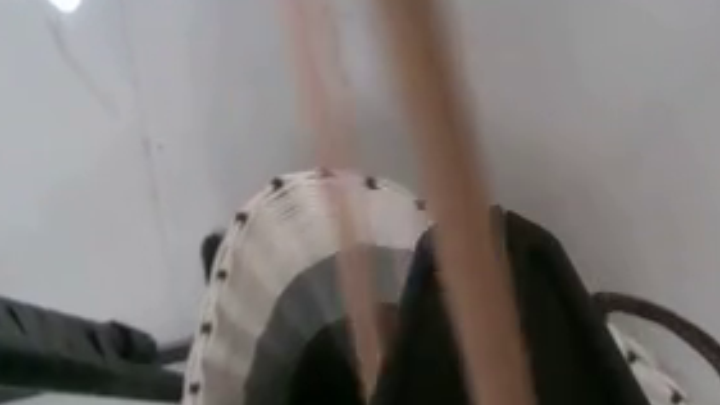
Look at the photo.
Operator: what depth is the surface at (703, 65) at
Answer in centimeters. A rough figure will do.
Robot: Looks like 108 cm.
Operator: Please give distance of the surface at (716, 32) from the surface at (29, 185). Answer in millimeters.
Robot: Around 913 mm, point to point.
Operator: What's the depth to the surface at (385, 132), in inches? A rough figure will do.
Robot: It's about 42 in away.
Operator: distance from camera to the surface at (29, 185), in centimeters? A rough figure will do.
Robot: Looks like 107 cm.
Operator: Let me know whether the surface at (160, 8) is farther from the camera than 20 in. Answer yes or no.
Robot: yes
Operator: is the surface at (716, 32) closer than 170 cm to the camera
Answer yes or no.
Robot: yes
